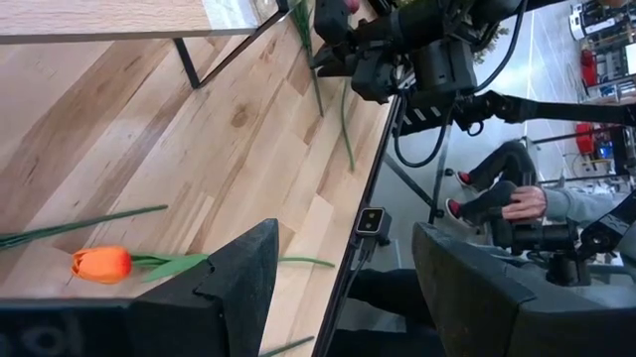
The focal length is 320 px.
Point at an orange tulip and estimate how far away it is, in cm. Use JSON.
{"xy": [102, 263], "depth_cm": 27.9}
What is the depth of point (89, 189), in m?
0.302
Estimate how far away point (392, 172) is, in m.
2.150
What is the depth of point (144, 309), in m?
0.038
